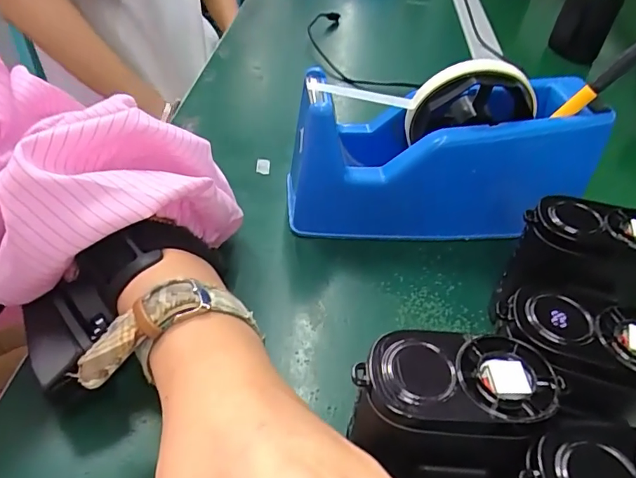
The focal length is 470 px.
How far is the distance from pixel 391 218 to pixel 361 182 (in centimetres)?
3.7

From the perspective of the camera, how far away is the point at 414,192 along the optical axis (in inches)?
12.38

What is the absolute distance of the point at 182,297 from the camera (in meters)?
0.195

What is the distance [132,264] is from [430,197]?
0.194 meters

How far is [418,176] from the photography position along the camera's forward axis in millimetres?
306

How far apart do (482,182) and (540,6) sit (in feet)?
2.464

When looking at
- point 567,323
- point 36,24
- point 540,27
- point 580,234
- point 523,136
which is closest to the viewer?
point 567,323

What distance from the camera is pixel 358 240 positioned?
0.331m

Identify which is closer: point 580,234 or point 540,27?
point 580,234

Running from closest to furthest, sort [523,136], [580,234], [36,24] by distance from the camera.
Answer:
1. [580,234]
2. [523,136]
3. [36,24]

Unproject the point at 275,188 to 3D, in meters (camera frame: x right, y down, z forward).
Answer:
(-0.033, -0.039, 0.366)

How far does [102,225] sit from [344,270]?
0.509 feet

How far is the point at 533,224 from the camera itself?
0.241 m

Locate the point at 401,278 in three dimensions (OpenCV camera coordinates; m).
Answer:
(0.054, 0.026, 0.308)

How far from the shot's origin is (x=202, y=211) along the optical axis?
26.8cm

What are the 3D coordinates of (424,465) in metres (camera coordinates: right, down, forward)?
(0.038, 0.080, 0.168)

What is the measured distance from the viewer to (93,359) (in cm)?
19.5

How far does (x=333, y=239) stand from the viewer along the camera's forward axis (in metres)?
0.330

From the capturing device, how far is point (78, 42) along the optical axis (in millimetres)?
532

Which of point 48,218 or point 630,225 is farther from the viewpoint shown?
point 630,225

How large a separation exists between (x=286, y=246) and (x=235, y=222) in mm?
51

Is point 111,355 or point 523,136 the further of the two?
point 523,136

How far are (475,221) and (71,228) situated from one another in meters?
0.252
